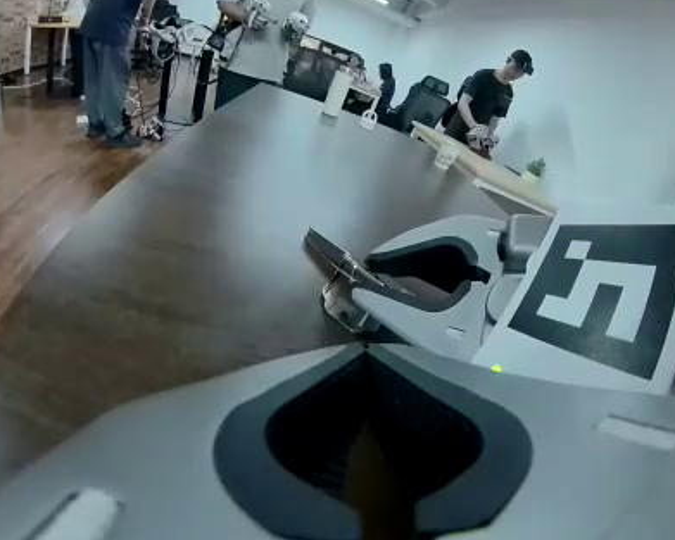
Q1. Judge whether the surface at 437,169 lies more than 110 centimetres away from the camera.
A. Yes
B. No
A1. B. No

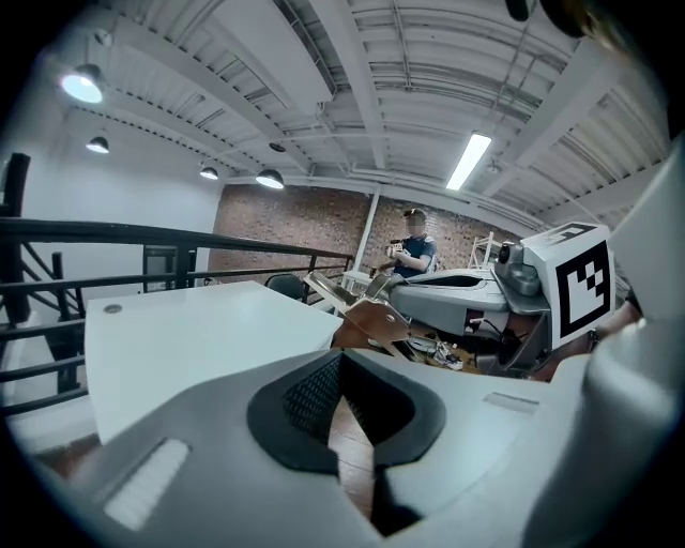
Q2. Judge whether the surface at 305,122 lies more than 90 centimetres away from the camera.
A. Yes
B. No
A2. A. Yes

